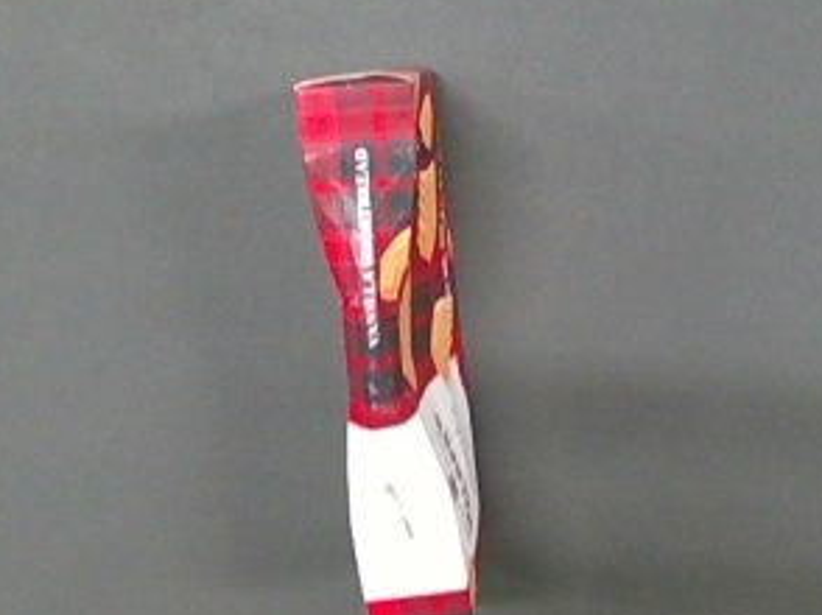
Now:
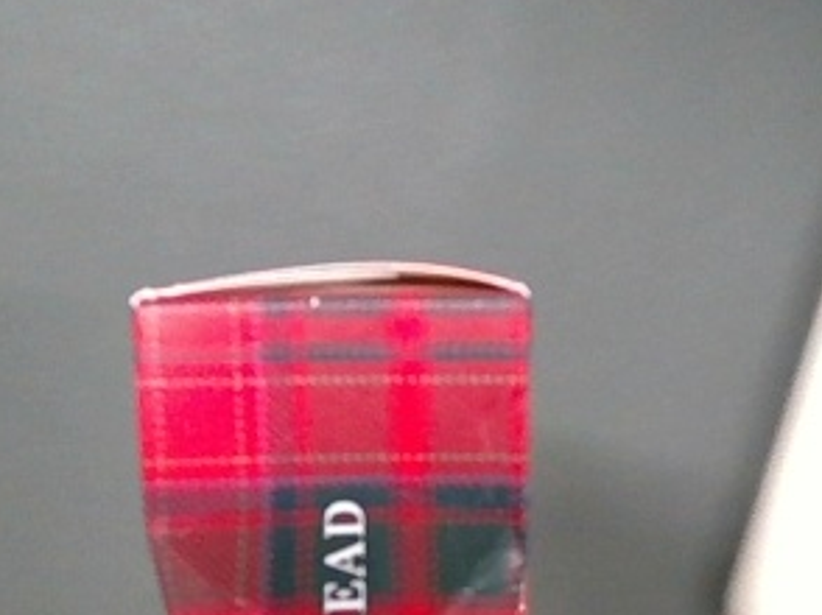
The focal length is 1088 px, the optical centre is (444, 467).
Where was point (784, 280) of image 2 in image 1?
out of view
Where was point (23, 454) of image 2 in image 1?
hidden
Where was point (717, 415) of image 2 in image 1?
out of view
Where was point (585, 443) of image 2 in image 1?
out of view
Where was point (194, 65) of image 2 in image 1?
out of view
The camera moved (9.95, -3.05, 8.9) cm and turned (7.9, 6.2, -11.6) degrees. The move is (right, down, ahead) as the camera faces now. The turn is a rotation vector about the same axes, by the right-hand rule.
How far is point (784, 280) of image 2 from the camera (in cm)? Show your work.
Match in image 1: out of view, so can't triangulate
Depth by eye ≈ 40.2 cm
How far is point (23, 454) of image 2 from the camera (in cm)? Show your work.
Match in image 1: hidden, so can't triangulate
Depth by eye ≈ 40.4 cm
